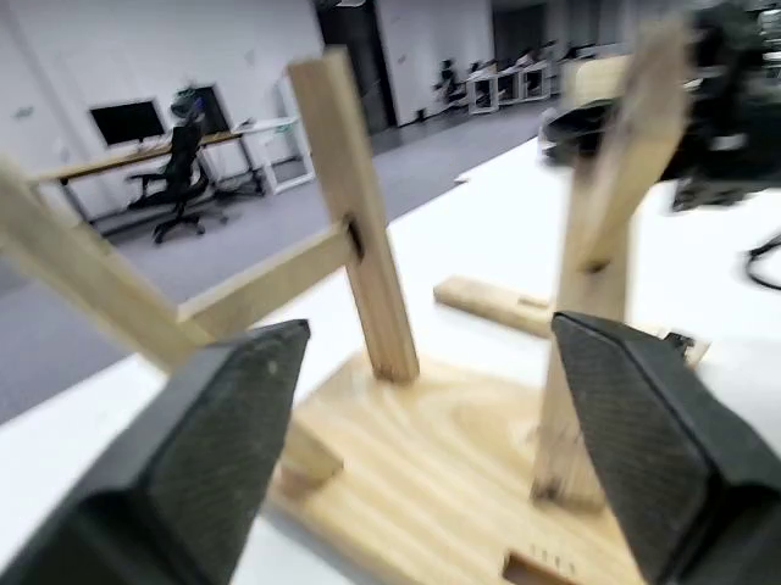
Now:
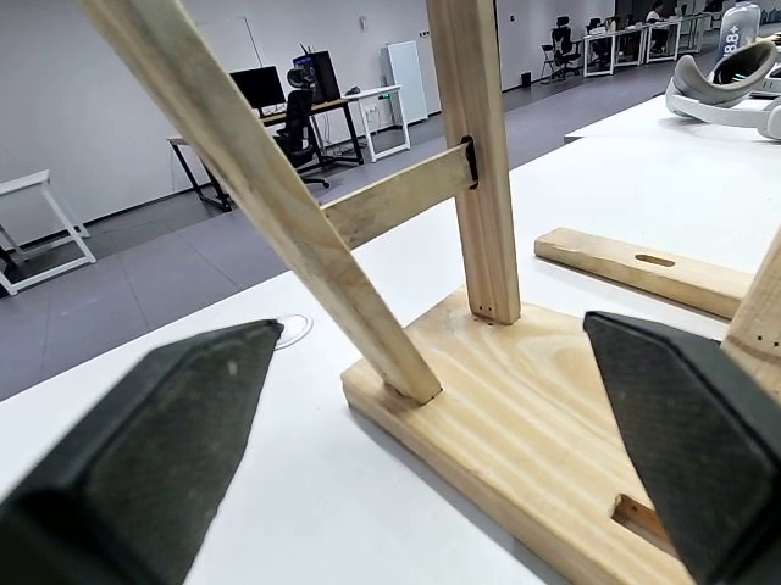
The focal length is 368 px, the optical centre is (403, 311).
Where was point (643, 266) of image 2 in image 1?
[524, 309]
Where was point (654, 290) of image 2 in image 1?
[535, 332]
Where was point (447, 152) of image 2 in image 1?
[328, 233]
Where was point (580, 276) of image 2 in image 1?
[475, 321]
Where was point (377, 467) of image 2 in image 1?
[283, 562]
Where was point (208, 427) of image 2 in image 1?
on the gripper
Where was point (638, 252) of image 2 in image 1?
[519, 297]
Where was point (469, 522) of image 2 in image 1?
out of view
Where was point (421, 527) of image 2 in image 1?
out of view
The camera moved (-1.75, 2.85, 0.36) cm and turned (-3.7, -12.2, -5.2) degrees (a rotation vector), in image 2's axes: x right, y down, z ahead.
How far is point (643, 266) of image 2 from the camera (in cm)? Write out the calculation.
In image 1: (524, 309)
Lens distortion: small
Corrected for the turn = (524, 309) rotated by (3.7, 12.2, 5.2) degrees = (620, 300)
Shift in y = 300 − 266 = 34 px
Pixels from centre = 300 − 311 = -11 px
Depth = (focal length × move down − pixels from centre × move ahead) / shift = (368 × 2.85 − (-11) × 0.36) / 34 = (1048.8 − (-3.96)) / 34 = 1052.76 / 34 = 31.0 cm
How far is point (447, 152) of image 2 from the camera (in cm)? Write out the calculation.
In image 1: (328, 233)
Lens distortion: small
Corrected for the turn = (328, 233) rotated by (3.7, 12.2, 5.2) degrees = (415, 206)
Shift in y = 206 − 152 = 54 px
Pixels from centre = 206 − 311 = -105 px
Depth = (focal length × move down − pixels from centre × move ahead) / shift = (368 × 2.85 − (-105) × 0.36) / 54 = (1048.8 − (-37.8)) / 54 = 1086.6 / 54 = 20.1 cm
